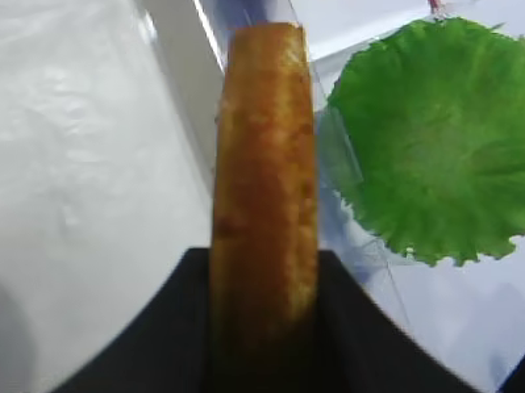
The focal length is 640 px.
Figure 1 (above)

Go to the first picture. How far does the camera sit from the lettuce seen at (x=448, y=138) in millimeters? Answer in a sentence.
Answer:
Relative to the camera, the lettuce seen at (x=448, y=138) sits at a depth of 310 mm.
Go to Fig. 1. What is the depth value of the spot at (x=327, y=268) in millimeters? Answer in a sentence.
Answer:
The picture puts the spot at (x=327, y=268) at a depth of 108 mm.
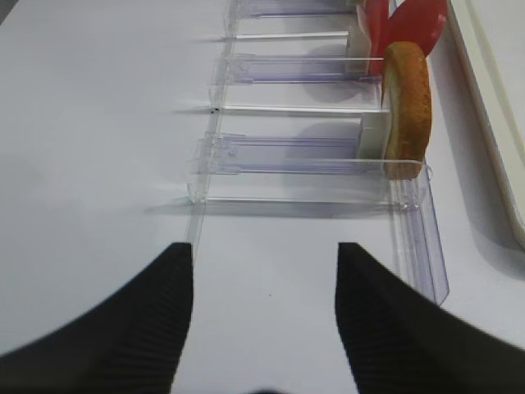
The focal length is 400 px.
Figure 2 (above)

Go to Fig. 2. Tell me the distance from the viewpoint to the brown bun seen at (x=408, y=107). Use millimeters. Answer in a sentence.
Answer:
Relative to the camera, the brown bun seen at (x=408, y=107) sits at a depth of 252 mm.
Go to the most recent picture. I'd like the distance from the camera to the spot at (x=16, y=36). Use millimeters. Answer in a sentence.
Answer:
The spot at (x=16, y=36) appears at a camera distance of 477 mm.
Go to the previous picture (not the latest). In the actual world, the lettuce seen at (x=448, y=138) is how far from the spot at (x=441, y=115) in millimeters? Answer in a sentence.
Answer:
The vector from the lettuce seen at (x=448, y=138) to the spot at (x=441, y=115) has a length of 11 mm.
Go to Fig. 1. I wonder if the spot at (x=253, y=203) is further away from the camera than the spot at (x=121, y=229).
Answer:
no
